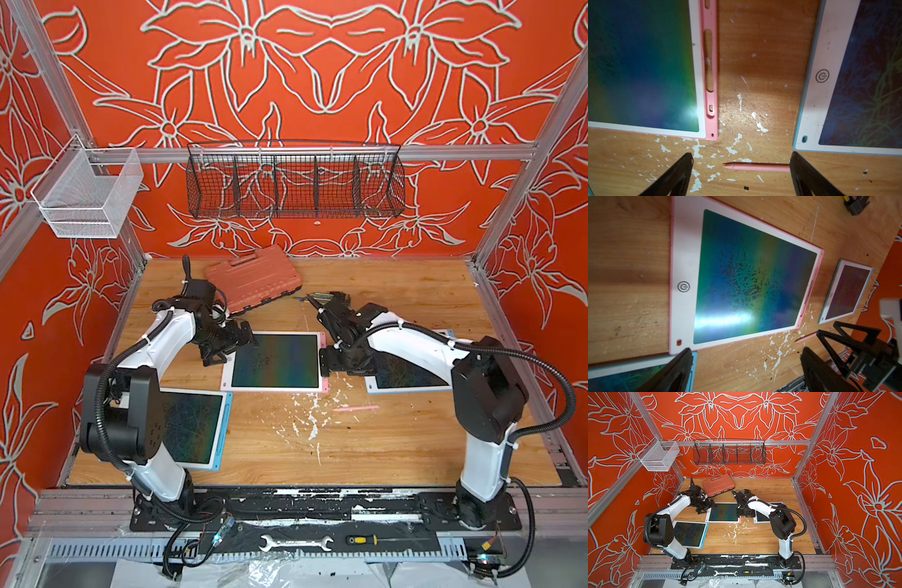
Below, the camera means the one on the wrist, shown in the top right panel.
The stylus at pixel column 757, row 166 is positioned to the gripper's right.
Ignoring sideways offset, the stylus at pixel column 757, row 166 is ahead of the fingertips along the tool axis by 4.0 centimeters.
